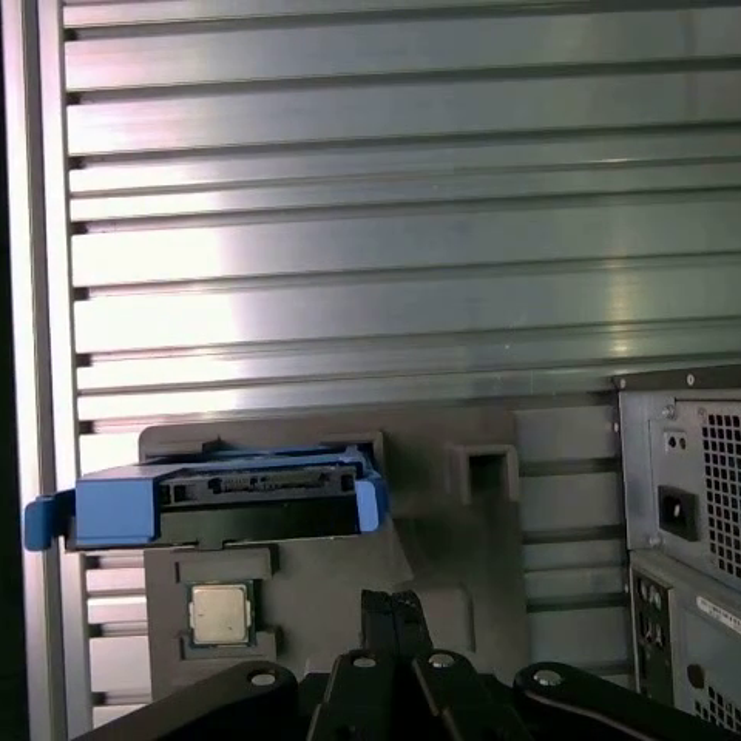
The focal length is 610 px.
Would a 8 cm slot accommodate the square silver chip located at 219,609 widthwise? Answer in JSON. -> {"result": true}
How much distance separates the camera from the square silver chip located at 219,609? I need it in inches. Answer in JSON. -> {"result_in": 13.2}
